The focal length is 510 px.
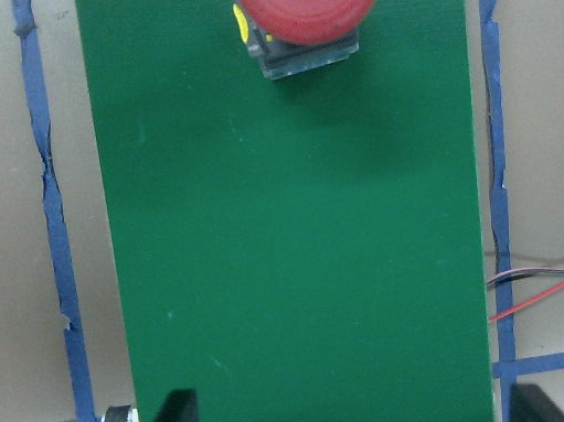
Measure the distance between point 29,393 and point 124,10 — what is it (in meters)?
0.211

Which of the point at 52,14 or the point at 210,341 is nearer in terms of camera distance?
the point at 210,341

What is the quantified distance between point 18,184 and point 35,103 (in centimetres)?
4.3

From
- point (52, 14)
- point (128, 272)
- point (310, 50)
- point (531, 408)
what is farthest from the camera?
point (52, 14)

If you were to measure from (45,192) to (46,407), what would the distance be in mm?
118

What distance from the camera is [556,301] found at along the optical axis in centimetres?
28.6

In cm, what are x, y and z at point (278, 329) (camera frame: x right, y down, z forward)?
(-0.1, 4.9, 21.1)

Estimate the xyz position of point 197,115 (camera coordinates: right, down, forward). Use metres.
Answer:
(-0.033, -0.037, 0.200)

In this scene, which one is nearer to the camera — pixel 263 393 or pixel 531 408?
pixel 531 408

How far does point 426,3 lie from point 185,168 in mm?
114

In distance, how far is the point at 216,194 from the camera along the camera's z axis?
0.204m

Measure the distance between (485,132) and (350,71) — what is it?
0.374ft

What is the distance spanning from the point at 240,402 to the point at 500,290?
162 mm

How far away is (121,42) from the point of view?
196mm

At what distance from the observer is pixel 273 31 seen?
14.8 cm

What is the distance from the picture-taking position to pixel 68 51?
0.268m

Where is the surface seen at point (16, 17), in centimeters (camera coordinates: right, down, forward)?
(-13.3, -9.8, 26.5)

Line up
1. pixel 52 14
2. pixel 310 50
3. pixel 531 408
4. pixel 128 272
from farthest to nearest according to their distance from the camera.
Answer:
pixel 52 14 > pixel 128 272 > pixel 310 50 > pixel 531 408

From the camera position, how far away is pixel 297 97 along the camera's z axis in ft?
0.662

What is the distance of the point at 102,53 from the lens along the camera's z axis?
19.5 centimetres

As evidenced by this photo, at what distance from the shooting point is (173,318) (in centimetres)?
20.8

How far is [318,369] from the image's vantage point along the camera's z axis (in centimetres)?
21.4

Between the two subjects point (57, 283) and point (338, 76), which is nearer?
point (338, 76)
